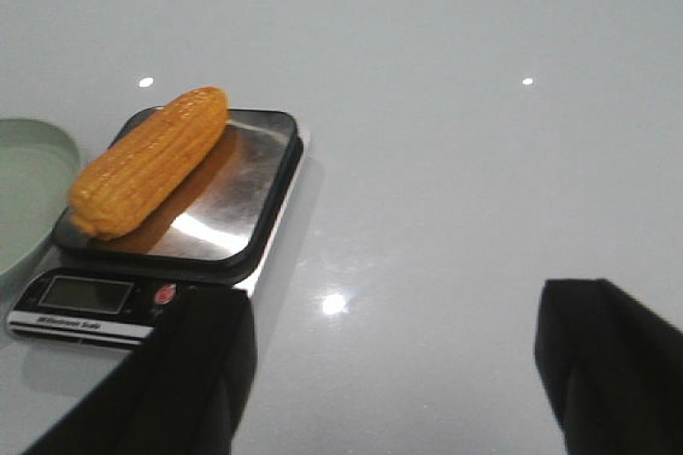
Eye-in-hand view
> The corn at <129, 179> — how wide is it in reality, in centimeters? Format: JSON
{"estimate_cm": 4.5}
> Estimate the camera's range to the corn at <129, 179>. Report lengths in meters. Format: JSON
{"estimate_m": 0.362}
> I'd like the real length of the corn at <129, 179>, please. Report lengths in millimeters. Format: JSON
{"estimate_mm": 132}
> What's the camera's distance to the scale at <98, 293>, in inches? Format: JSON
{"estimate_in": 14.3}
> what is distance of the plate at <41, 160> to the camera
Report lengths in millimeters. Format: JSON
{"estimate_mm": 486}
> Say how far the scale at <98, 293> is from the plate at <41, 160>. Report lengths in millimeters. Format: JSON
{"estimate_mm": 179}
